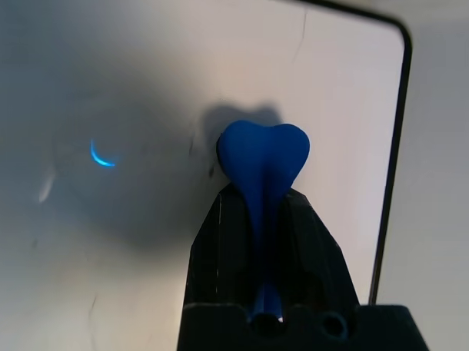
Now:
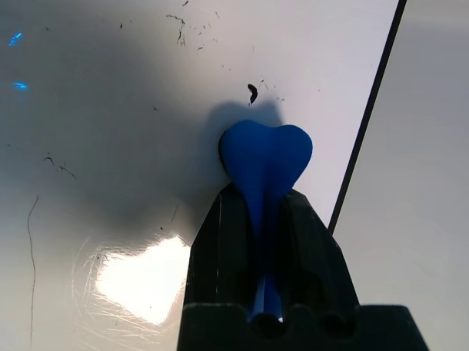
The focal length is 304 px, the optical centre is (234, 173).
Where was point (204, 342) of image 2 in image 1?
on the gripper
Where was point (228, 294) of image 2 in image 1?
on the gripper
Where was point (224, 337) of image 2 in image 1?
on the gripper
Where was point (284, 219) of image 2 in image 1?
on the gripper
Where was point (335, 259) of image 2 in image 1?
on the gripper
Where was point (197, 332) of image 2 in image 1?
on the gripper
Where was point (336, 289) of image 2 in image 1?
on the gripper
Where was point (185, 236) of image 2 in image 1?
hidden
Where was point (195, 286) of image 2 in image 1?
on the gripper
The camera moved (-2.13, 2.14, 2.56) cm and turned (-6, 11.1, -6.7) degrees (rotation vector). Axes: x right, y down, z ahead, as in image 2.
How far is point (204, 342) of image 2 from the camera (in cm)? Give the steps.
Same point in image 1: it moves with the camera, so can't triangulate
Depth by eye ≈ 5.9 cm
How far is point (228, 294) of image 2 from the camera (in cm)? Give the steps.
Same point in image 1: it moves with the camera, so can't triangulate
Depth by eye ≈ 7.5 cm
